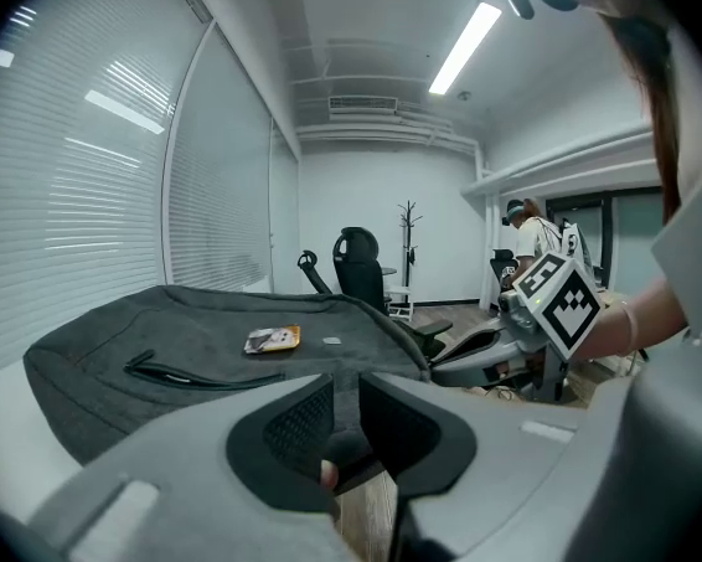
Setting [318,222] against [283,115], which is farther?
[318,222]

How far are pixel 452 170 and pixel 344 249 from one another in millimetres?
3031

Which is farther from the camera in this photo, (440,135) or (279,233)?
(440,135)

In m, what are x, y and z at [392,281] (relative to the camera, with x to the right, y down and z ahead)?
(0.671, -0.001, 2.981)

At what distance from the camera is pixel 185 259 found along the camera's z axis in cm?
64.7

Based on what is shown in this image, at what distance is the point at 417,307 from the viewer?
3.062m

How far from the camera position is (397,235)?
9.410 feet

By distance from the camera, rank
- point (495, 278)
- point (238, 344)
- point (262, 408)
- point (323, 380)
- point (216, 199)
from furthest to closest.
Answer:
point (495, 278) → point (216, 199) → point (238, 344) → point (323, 380) → point (262, 408)

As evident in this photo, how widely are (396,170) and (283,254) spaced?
2.220 metres

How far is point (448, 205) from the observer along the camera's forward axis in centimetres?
281.3

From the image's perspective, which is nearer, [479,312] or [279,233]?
[279,233]

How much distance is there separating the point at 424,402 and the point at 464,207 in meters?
3.604

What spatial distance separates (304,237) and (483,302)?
3173mm

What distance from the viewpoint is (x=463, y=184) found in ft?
9.054

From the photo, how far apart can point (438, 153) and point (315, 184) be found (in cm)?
214.9

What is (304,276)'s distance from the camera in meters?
2.787

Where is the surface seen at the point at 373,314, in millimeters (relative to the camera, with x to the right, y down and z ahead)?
(36, 53, 292)

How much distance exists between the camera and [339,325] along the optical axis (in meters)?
0.284

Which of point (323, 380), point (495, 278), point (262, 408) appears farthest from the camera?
point (495, 278)

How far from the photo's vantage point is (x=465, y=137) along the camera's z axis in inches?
94.05

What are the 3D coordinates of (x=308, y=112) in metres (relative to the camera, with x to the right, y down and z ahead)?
(-0.638, -2.596, 2.252)

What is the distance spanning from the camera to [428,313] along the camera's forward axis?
9.316ft

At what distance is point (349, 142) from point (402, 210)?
1425 millimetres
